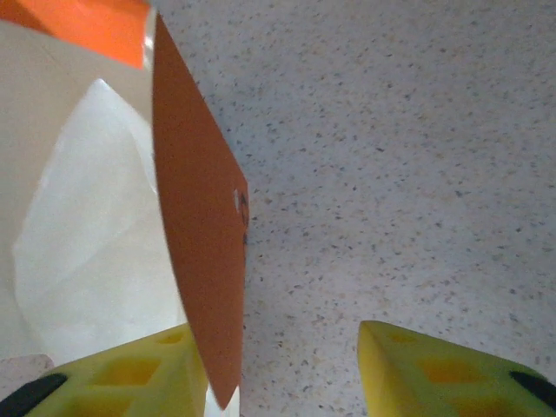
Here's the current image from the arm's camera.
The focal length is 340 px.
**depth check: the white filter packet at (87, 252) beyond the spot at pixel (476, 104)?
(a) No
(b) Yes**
(a) No

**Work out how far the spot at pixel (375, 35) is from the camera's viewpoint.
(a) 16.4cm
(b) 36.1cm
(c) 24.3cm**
(c) 24.3cm

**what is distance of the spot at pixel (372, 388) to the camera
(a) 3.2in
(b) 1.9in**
(a) 3.2in

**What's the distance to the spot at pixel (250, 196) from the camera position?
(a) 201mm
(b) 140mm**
(a) 201mm

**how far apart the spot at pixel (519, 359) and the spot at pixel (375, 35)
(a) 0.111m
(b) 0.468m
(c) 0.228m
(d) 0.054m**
(c) 0.228m

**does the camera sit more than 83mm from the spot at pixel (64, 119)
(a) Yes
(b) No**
(a) Yes

